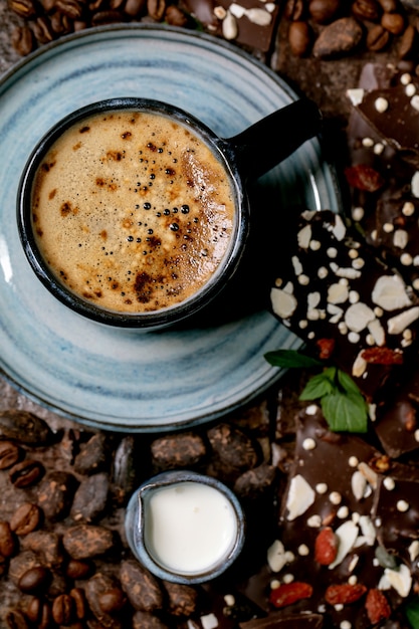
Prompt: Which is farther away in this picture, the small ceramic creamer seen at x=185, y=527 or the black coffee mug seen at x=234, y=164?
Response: Checking the small ceramic creamer seen at x=185, y=527 against the black coffee mug seen at x=234, y=164, the farther from the camera turns out to be the small ceramic creamer.

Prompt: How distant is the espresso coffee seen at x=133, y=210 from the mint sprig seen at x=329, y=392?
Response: Between the mint sprig seen at x=329, y=392 and the espresso coffee seen at x=133, y=210, the distance is 10.4 centimetres.

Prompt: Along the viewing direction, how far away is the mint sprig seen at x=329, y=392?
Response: The distance between the lens and the mint sprig seen at x=329, y=392 is 40.7 centimetres.

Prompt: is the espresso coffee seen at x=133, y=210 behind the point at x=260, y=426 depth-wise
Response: No

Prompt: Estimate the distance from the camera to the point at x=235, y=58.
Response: The point at x=235, y=58 appears at a camera distance of 38.6 centimetres.

